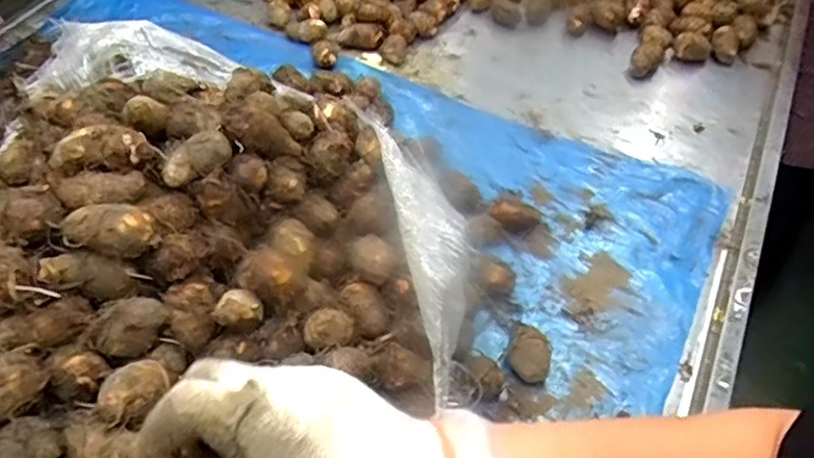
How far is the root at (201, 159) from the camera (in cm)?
49.4
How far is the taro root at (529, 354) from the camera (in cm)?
60.5
